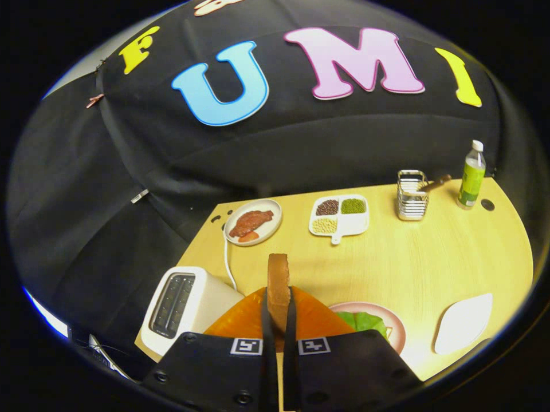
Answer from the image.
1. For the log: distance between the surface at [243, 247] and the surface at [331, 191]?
36.3 cm
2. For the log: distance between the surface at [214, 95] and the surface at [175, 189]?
55.6 cm
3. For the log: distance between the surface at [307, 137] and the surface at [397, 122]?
30.0 cm
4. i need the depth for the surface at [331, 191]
63.2 cm
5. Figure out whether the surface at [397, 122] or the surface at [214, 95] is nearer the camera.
the surface at [397, 122]
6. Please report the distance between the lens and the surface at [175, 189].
84.7 cm
